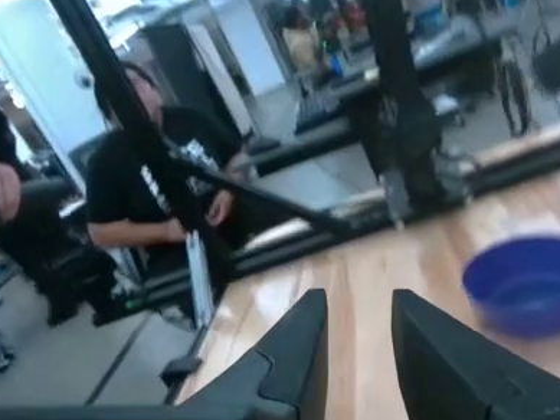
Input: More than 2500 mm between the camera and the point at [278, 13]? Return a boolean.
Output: true
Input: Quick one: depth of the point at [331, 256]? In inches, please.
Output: I'd estimate 28.2 in.
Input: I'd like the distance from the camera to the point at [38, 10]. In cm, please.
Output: 346.6 cm from the camera.
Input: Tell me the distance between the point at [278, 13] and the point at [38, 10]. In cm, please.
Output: They're about 175.3 cm apart.
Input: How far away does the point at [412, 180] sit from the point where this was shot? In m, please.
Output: About 0.677 m.
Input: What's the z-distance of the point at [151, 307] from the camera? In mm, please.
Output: Roughly 843 mm.
